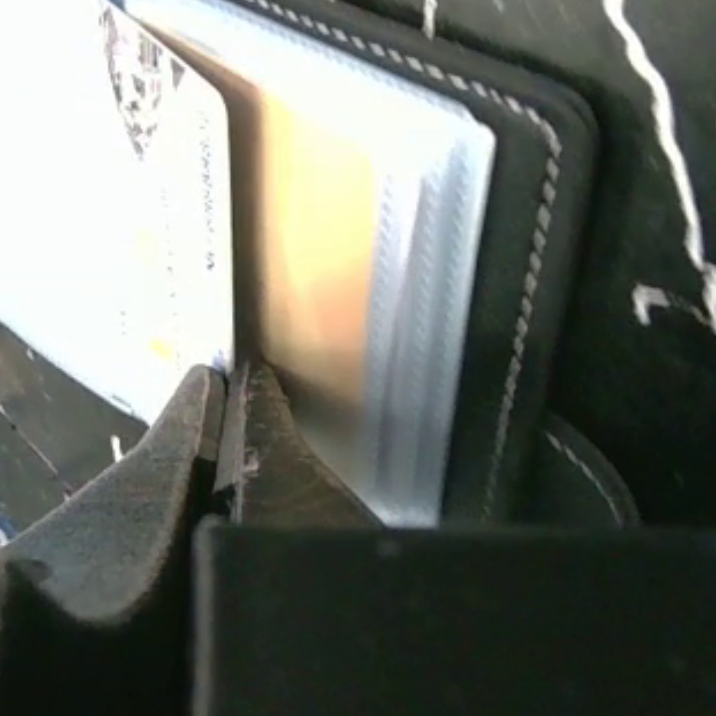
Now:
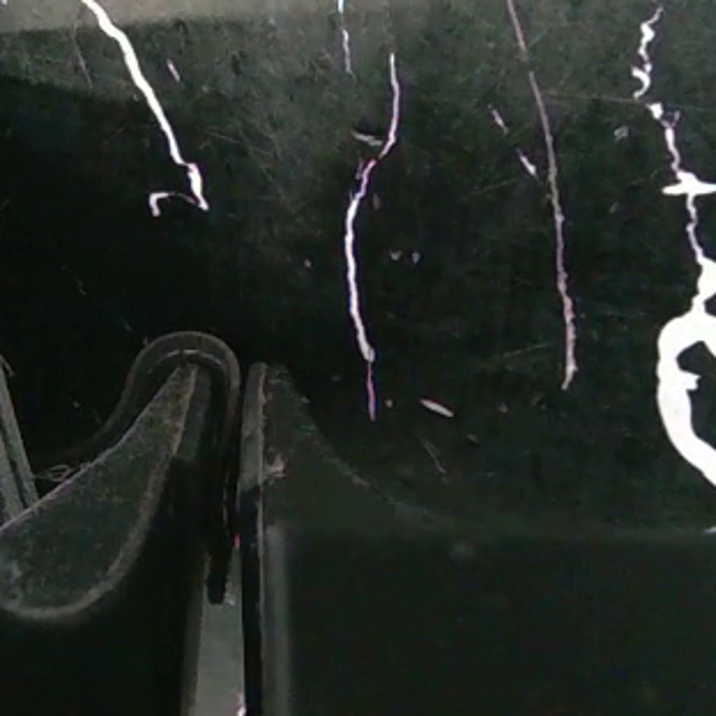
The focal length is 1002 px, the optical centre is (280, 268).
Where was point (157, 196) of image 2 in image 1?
[650, 298]
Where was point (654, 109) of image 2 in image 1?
out of view
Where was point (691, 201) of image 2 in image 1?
out of view
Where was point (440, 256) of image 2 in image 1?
out of view
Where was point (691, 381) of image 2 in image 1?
out of view
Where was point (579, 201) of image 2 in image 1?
out of view
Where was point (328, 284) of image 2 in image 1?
out of view
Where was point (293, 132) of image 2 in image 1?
out of view
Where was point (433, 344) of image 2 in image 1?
out of view
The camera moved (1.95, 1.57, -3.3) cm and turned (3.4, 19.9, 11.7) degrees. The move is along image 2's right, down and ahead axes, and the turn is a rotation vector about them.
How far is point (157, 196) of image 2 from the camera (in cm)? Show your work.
In image 1: (650, 298)
Lens distortion: small
Corrected for the turn = (650, 298) rotated by (-3.4, -19.9, -11.7) degrees = (293, 317)
Shift in x = 293 − 157 = 136 px
Pixels from centre = 293 − 280 = 13 px
Depth = (focal length × move right − pixels from centre × move ahead) / shift = (1002 × 1.95 − 13 × (-3.3)) / 136 = (1953.9 − (-42.9)) / 136 = 1996.8 / 136 = 14.7 cm
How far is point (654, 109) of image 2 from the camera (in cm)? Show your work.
In image 1: out of view, so can't triangulate
Estimated depth ≈ 10.8 cm
